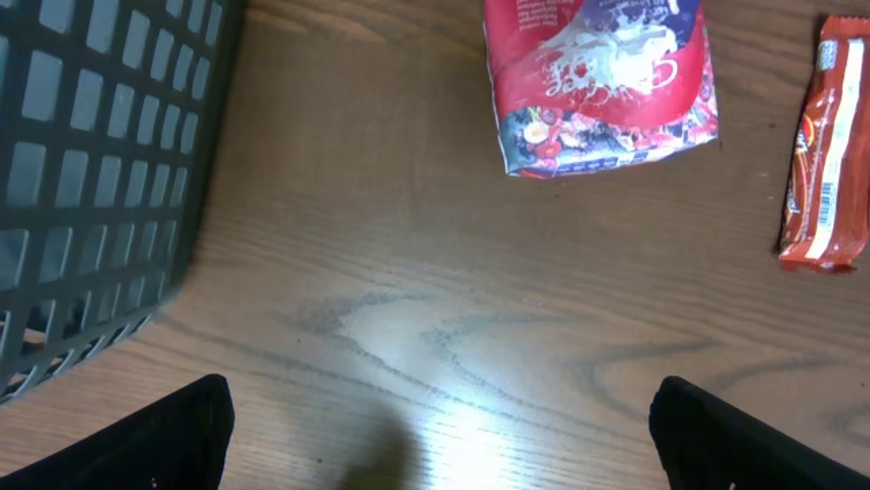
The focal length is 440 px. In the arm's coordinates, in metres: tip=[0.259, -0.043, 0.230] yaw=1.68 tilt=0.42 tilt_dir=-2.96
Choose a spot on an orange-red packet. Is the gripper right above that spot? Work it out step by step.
Orange-red packet: pixel (829, 188)
Spot straight below the gripper: (446, 278)
Error right in the picture ≈ 0.272 m
Error up in the picture ≈ 0.070 m
Picture right, in the arm's axes = (cos(yaw), sin(yaw)) = (cos(1.68), sin(1.68)) = (-0.109, 0.994)
Picture up, in the arm's axes = (-sin(yaw), cos(yaw)) = (-0.994, -0.109)
Move = error right * picture right + error up * picture up = 0.272 * (-0.109, 0.994) + 0.070 * (-0.994, -0.109) = (-0.099, 0.263) m
Target = tip + move = (0.259, -0.043) + (-0.099, 0.263) = (0.160, 0.220) m
Length of the move = sqrt((-0.099)^2 + 0.263^2) = 0.281 m
Lined up (within 0.02 m)? 0.281 >= 0.02, so no
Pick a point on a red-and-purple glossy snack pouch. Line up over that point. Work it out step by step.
Red-and-purple glossy snack pouch: pixel (602, 68)
Spot straight below the gripper: (446, 278)
Error right in the picture ≈ 0.093 m
Error up in the picture ≈ 0.135 m
Picture right, in the arm's axes = (cos(yaw), sin(yaw)) = (cos(1.68), sin(1.68)) = (-0.109, 0.994)
Picture up, in the arm's axes = (-sin(yaw), cos(yaw)) = (-0.994, -0.109)
Move = error right * picture right + error up * picture up = 0.093 * (-0.109, 0.994) + 0.135 * (-0.994, -0.109) = (-0.144, 0.078) m
Target = tip + move = (0.259, -0.043) + (-0.144, 0.078) = (0.115, 0.035) m
Length of the move = sqrt((-0.144)^2 + 0.078^2) = 0.164 m
Already lined up (within 0.02 m)? 0.164 >= 0.02, so no
